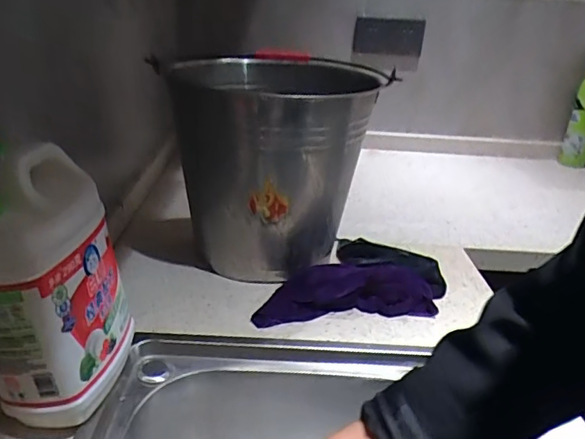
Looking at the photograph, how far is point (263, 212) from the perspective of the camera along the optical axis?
2.170ft

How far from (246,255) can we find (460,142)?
34.98 inches

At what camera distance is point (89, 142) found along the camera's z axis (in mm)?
1180

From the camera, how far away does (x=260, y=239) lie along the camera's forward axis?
0.670 m

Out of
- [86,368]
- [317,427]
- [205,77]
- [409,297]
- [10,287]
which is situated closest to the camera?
[10,287]

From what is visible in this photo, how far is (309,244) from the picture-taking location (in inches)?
27.24

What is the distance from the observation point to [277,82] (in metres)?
0.831

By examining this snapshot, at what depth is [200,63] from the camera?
790 millimetres

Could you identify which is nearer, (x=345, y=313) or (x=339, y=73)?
(x=345, y=313)

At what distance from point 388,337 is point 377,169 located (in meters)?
0.671

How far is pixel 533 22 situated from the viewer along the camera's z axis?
1.303m

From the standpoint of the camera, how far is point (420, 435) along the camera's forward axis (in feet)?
1.145

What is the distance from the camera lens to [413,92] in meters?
1.315

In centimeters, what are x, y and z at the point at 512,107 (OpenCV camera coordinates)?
(58.2, -29.7, 135.2)

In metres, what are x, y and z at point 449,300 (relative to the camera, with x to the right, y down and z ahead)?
(0.219, 0.113, 0.713)

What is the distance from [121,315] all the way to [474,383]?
13.33 inches

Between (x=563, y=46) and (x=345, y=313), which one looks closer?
(x=345, y=313)

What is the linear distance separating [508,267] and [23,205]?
760 millimetres

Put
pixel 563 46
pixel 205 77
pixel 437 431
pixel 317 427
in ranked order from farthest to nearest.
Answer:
pixel 563 46
pixel 205 77
pixel 317 427
pixel 437 431

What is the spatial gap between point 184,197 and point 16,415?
547mm

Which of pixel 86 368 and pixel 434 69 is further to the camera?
pixel 434 69

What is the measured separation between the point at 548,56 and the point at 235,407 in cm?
120.7

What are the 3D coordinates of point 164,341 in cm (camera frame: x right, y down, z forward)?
(-15.0, 14.3, 58.6)
